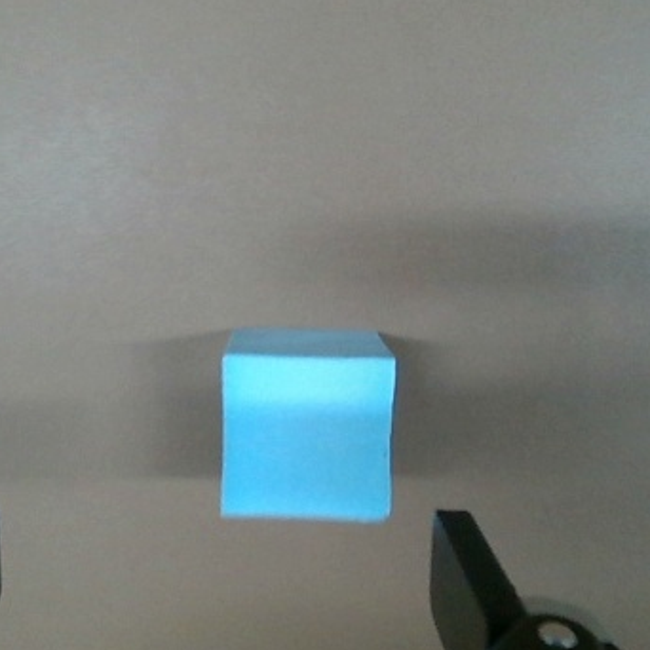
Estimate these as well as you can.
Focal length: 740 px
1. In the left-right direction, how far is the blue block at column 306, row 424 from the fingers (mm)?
right by 25mm
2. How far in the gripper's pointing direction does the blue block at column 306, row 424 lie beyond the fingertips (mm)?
90mm
